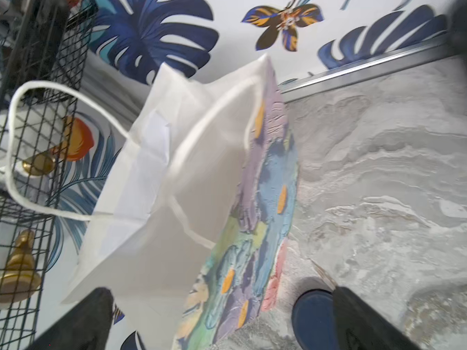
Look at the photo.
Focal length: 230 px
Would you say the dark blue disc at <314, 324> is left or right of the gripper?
Right.

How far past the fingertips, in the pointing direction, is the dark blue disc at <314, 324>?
0.128 m.

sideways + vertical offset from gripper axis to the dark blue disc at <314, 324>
0.123 m to the right / 0.226 m down.

